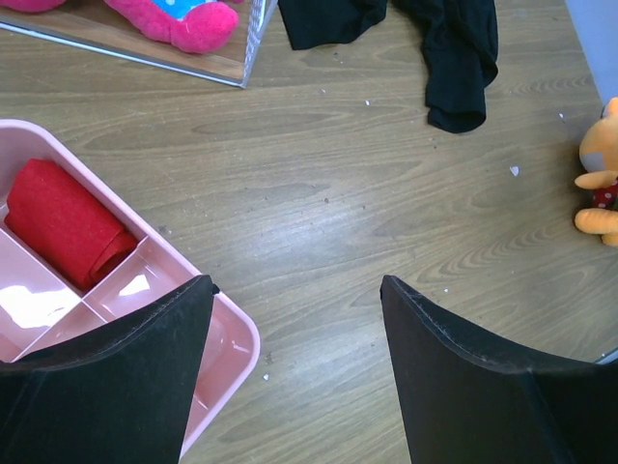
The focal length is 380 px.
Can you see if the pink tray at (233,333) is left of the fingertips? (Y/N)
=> Y
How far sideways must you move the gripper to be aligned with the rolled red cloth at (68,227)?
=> 16.6 centimetres left
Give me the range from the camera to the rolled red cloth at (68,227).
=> 26.5 centimetres
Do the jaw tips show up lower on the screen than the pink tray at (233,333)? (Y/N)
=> N
